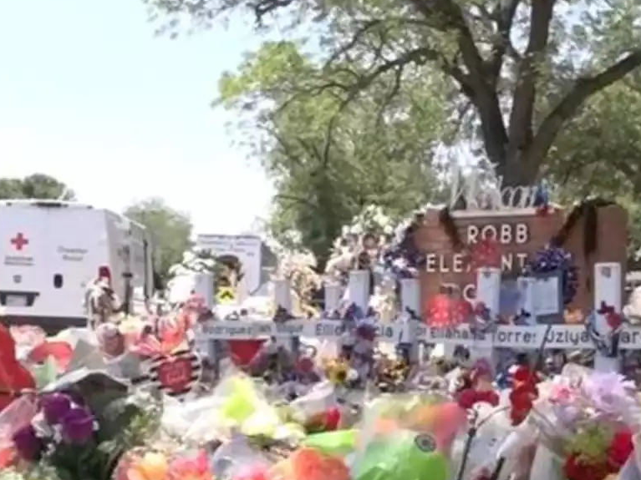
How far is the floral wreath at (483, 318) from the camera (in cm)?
702.3
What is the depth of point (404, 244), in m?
7.953
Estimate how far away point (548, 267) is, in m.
7.188
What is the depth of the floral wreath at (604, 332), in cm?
652.0
